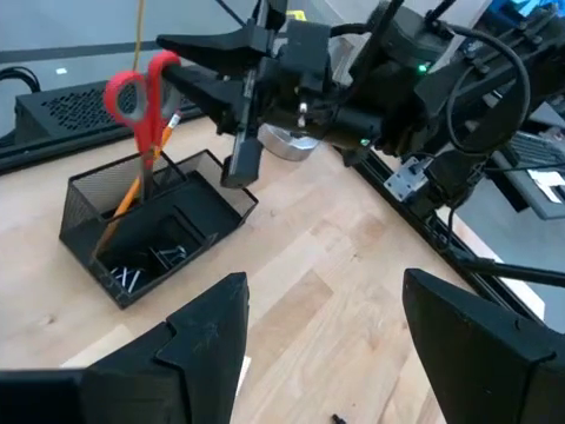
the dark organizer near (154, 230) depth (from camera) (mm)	436
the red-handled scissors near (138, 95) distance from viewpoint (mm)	315
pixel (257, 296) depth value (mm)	477
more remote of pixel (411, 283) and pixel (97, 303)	pixel (97, 303)
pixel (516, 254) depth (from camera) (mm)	2615
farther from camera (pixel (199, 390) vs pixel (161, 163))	pixel (161, 163)
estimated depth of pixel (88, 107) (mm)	869
